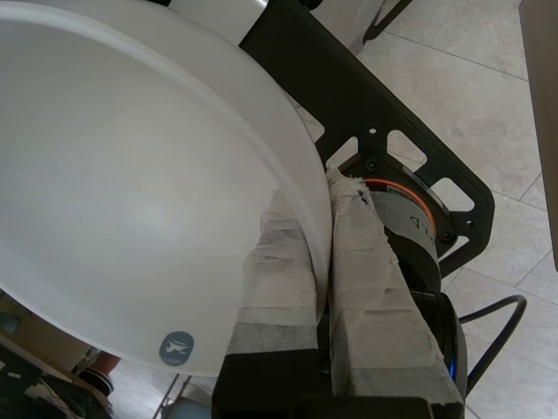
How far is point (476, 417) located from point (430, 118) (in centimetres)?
150.3

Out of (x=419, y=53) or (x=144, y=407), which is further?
(x=144, y=407)

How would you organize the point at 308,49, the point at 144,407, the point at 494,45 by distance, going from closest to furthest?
the point at 308,49 → the point at 494,45 → the point at 144,407

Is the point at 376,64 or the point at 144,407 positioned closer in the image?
the point at 376,64

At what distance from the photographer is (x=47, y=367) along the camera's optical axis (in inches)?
53.52

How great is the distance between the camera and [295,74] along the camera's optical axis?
0.278m

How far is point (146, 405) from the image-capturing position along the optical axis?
3.319 meters

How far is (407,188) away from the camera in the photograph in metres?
0.314

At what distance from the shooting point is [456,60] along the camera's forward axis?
40.25 inches

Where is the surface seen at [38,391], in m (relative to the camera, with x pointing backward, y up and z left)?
(-1.356, -0.597, 0.788)

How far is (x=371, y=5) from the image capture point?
0.840 metres

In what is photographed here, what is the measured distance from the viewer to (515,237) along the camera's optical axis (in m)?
1.265

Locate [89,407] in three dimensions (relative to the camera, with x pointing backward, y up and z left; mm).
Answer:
(-1409, -673, 644)

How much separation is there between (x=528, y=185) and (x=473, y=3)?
0.525 meters

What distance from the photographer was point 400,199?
309 millimetres

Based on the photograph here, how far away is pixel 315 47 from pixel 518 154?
1.051 m

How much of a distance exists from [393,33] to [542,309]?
1.053 metres
